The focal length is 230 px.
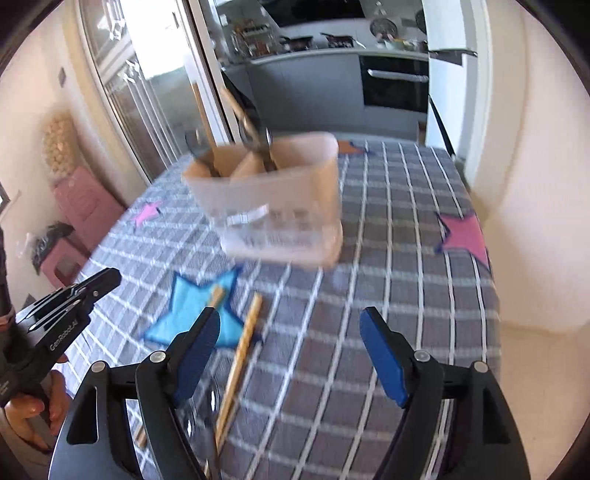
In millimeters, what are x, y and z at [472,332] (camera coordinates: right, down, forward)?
(189, 82, 165)

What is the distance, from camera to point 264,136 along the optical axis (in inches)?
8.41

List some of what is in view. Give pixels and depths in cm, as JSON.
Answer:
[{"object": "white holder", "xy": [273, 207], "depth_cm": 20.2}]

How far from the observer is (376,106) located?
4.736 feet

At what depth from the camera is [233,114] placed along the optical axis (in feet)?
1.900

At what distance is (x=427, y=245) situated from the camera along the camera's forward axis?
0.248 m

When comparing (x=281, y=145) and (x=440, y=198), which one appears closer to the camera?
(x=281, y=145)

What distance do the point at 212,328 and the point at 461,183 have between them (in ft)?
1.426

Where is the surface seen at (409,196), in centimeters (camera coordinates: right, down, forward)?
(18.8, -8.8, 31.2)

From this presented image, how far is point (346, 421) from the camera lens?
152 millimetres

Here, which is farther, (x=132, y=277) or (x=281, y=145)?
(x=132, y=277)

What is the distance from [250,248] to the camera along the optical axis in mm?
269

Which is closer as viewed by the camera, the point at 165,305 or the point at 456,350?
the point at 456,350

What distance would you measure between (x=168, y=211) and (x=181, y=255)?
162 millimetres

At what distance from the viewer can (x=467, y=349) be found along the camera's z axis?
0.157m

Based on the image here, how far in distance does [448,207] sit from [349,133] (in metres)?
1.768

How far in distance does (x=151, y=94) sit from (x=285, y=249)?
0.807 meters

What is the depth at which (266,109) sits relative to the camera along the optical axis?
6.101ft
